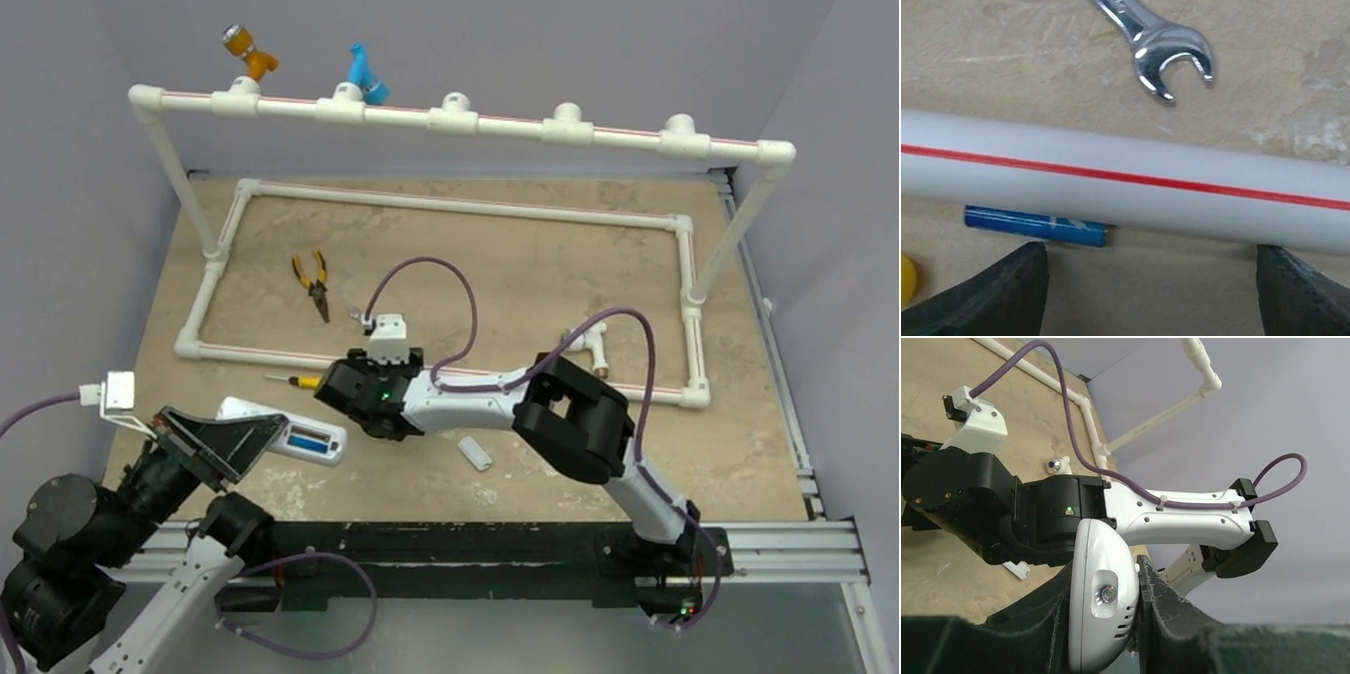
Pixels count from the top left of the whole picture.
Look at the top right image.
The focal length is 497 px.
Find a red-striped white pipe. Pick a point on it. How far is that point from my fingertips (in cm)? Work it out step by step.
Where the fingertips would meet: pixel (1150, 257), depth ≈ 14.8 cm
Red-striped white pipe: pixel (1349, 195), depth ≈ 13.1 cm
Forward = object depth - fingertip depth = 13.1 - 14.8 = -1.7 cm
Right of the fingertips ≈ 5.3 cm
Down from the fingertips ≈ -1.9 cm
Total distance = √(forward² + right² + down²) = √((-1.7)² + 5.3² + (-1.9)²) = 5.9 cm
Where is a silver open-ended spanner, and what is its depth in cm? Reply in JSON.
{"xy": [1121, 3], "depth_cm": 15.8}
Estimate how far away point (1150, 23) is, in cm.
15.8
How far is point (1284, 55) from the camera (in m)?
0.159
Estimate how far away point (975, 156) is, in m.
0.133
